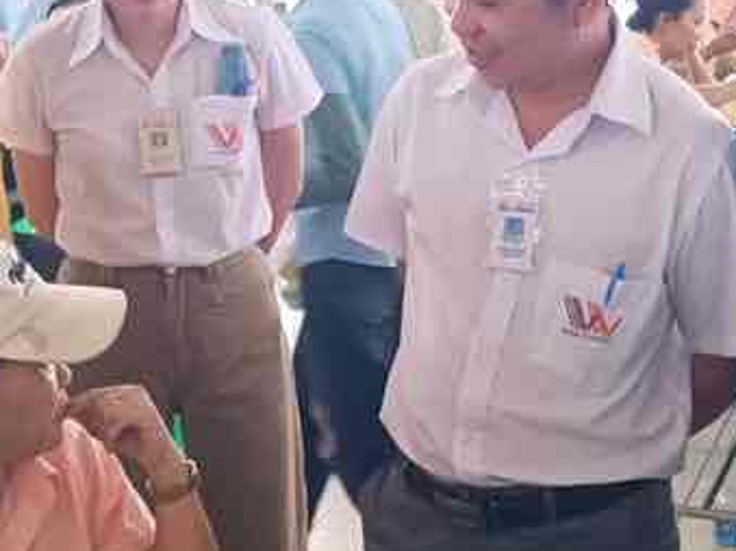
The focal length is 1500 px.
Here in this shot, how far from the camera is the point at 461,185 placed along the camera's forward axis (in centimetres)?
192

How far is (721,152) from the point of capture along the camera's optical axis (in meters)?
1.84

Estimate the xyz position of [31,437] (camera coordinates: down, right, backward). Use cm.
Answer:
(18, -37, -168)

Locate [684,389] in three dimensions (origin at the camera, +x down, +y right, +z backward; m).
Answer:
(0.15, 0.41, -1.94)

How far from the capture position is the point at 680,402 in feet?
6.34

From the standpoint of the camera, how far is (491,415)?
6.24 ft

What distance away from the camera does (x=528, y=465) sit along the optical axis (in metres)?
1.89

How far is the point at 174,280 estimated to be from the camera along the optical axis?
2.71 meters

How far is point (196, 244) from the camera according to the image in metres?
2.73

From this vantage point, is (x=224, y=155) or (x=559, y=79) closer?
(x=559, y=79)

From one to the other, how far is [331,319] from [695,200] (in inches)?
57.3

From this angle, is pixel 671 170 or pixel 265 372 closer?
pixel 671 170

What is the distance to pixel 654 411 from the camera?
1.91m

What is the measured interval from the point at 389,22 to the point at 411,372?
1.46 m

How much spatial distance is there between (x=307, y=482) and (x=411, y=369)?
1515 millimetres

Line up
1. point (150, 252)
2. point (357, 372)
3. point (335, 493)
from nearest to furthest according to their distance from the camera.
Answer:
point (150, 252) < point (357, 372) < point (335, 493)

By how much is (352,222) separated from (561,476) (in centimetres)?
49

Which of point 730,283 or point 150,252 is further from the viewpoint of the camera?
point 150,252

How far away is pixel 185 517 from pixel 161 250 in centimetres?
92

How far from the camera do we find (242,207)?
2.79 metres

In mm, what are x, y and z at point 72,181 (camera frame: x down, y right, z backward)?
(-169, -529, -2730)

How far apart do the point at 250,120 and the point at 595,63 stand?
3.43ft

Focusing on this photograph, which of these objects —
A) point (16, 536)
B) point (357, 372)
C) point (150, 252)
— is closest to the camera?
point (16, 536)
